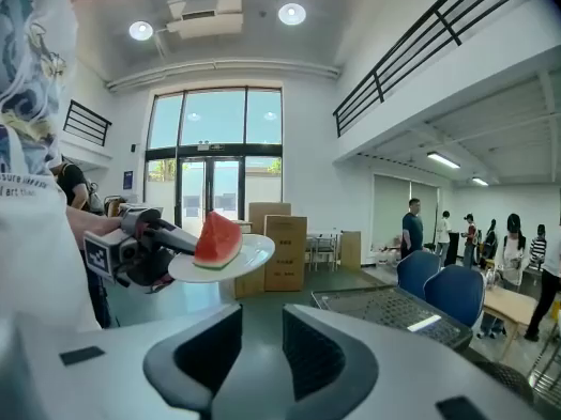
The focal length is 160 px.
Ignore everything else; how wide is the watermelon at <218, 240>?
About 0.055 m, judging by the image.
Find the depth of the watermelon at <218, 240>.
0.205 m.
